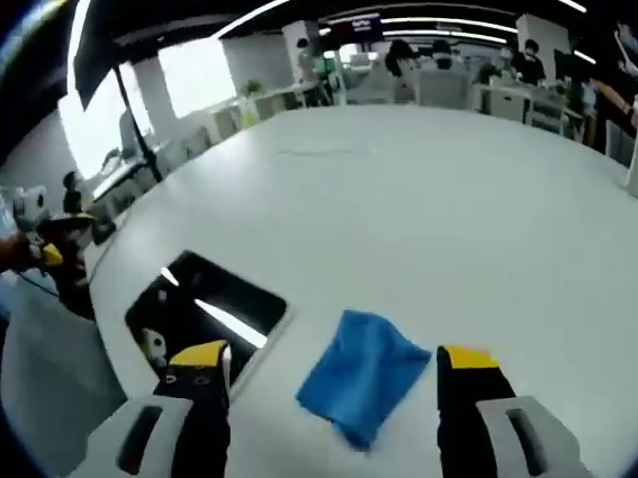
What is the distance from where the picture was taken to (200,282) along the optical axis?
0.275 m

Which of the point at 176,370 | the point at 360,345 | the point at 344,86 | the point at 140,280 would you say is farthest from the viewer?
the point at 344,86

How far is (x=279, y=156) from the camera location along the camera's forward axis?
23.10 inches

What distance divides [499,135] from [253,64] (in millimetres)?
6239

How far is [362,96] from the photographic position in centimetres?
198.9

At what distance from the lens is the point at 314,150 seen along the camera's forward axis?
57.1 centimetres

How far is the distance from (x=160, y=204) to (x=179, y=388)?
0.646 m

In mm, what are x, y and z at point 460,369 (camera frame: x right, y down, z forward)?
(58, 53, 74)

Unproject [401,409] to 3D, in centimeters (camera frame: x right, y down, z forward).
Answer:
(6.1, 12.7, 13.5)

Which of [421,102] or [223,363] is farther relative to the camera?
[421,102]

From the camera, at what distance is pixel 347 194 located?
1.234 ft

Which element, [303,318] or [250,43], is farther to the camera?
[250,43]

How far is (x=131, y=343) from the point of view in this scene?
21.2 centimetres

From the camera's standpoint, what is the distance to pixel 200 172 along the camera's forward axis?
66.5cm

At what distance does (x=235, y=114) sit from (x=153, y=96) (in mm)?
1947

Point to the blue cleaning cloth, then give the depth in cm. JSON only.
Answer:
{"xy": [362, 376], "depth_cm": 15.2}

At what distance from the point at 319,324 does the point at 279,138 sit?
0.684 metres

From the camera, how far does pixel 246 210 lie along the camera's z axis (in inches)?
15.65
